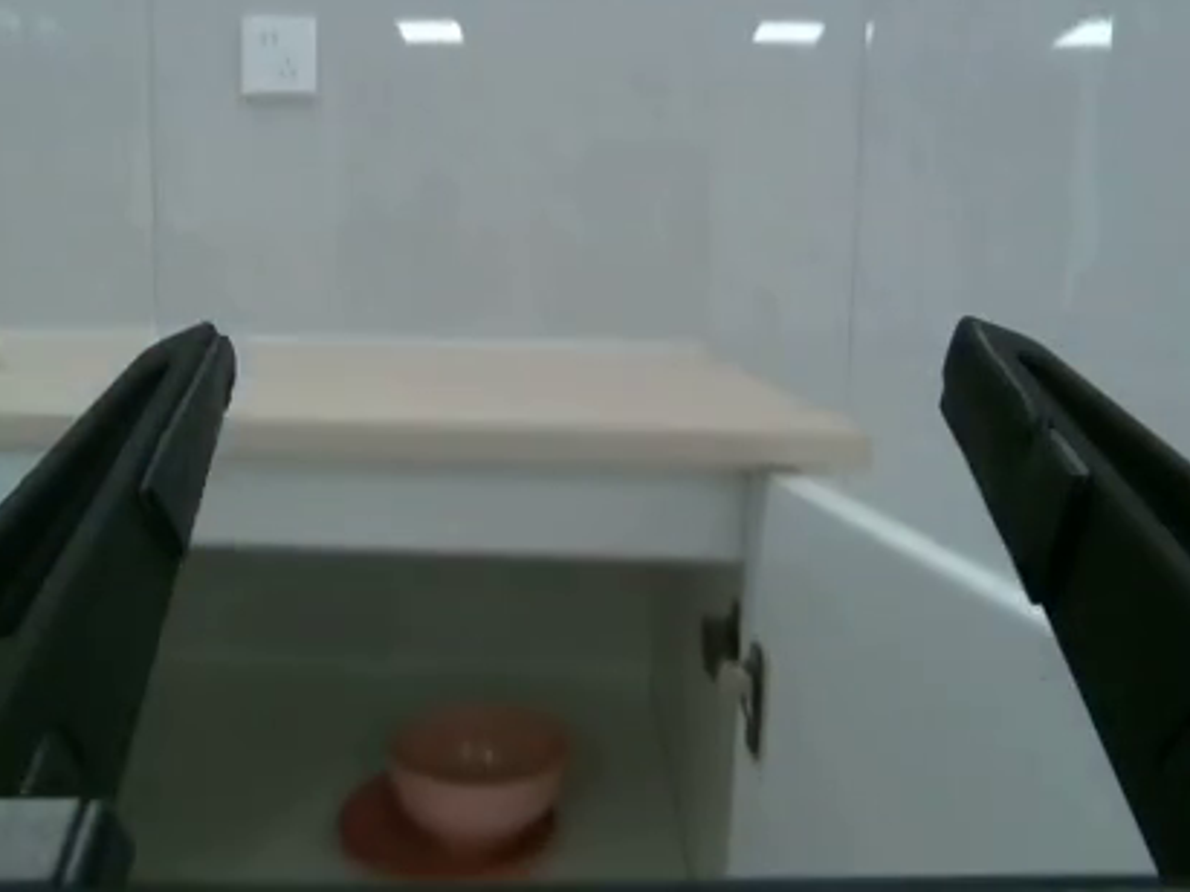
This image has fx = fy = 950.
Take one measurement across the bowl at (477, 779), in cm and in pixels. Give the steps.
Physical size ≈ 12.1 cm
Endpoints: (392, 779), (560, 779)
Size in pixels = 560 - 392 = 168 px
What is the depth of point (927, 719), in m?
0.323
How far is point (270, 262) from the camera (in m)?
1.101
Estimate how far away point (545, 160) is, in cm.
106.3
